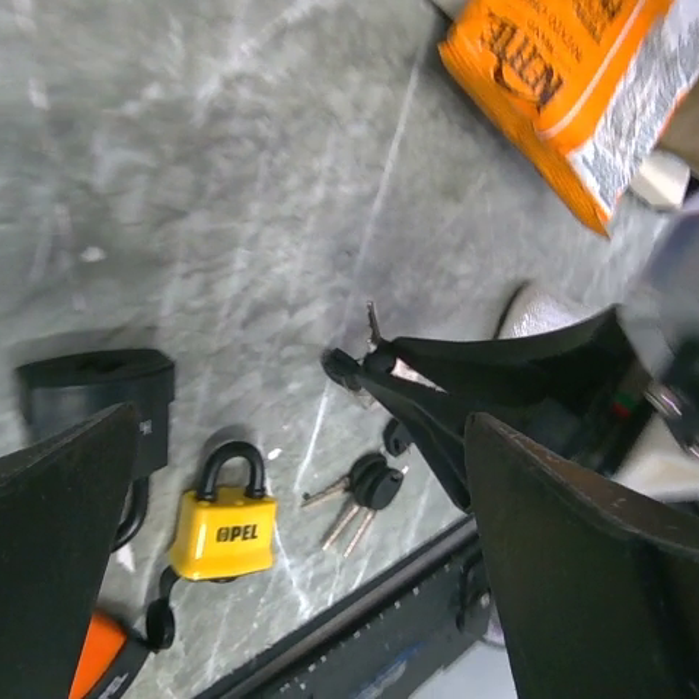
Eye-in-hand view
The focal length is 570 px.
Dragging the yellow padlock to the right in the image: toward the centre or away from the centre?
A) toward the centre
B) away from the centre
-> A
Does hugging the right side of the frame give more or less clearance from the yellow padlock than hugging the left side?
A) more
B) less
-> A
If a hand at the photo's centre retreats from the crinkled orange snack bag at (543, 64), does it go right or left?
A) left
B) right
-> A
